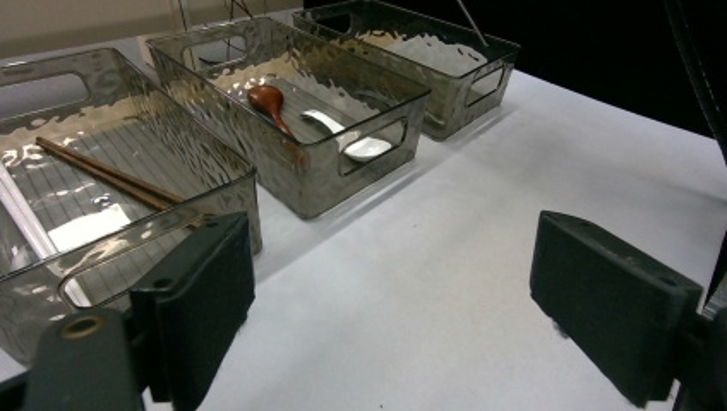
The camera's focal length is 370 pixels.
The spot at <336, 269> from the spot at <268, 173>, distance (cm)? 10.5 cm
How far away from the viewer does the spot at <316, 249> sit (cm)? 29.0 cm
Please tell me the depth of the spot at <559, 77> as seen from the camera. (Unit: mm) 667 mm
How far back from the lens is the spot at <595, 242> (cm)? 7.7 cm
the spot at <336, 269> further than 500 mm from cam no
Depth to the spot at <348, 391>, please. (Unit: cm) 21.4 cm
